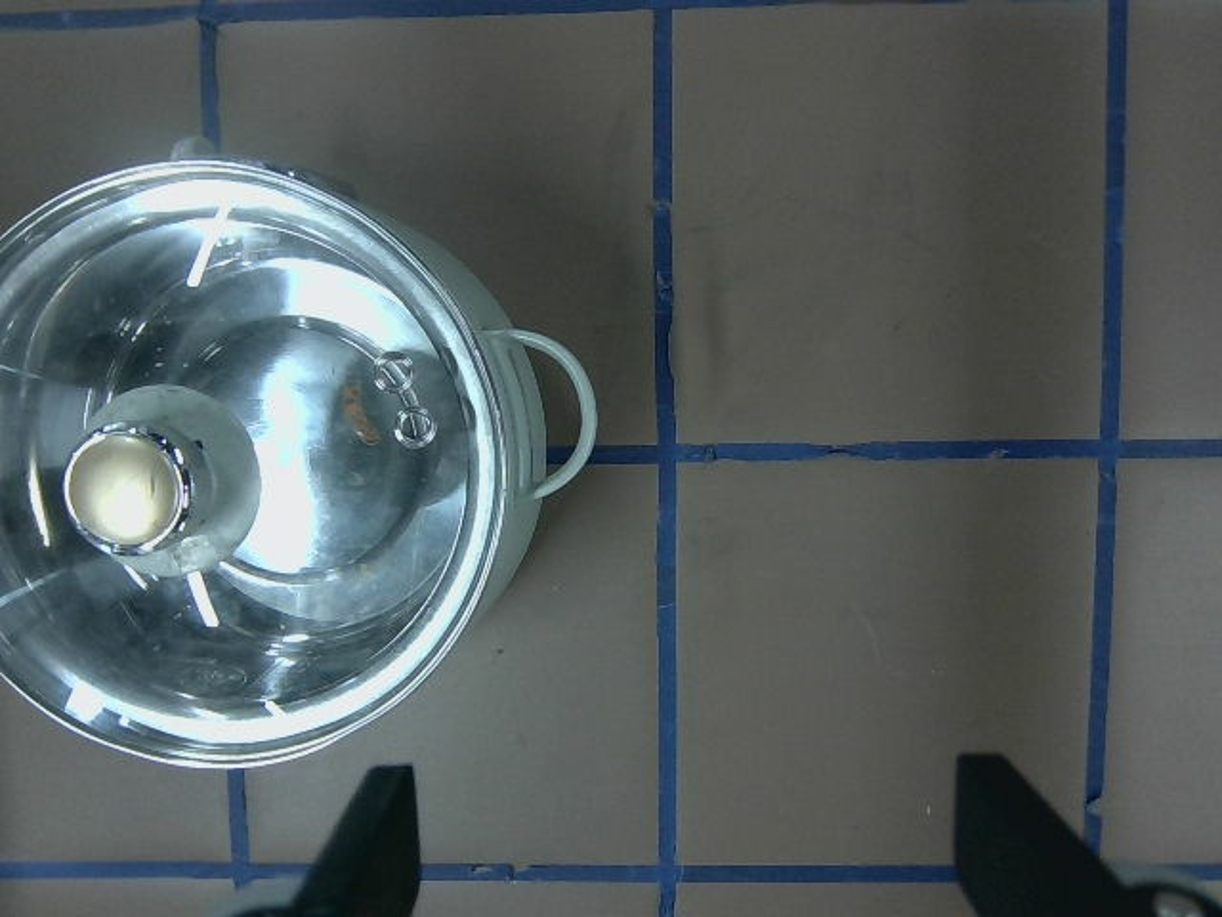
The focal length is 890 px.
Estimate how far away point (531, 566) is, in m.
0.49
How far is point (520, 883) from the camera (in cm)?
50.2
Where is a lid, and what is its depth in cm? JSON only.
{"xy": [249, 459], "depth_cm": 32.3}
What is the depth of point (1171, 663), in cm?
48.0
